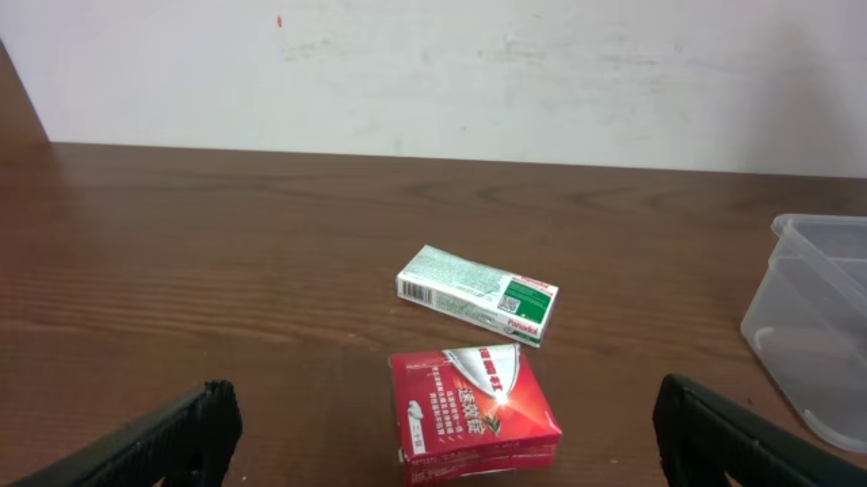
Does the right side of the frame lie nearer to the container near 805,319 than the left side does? yes
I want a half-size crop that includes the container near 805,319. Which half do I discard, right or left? left
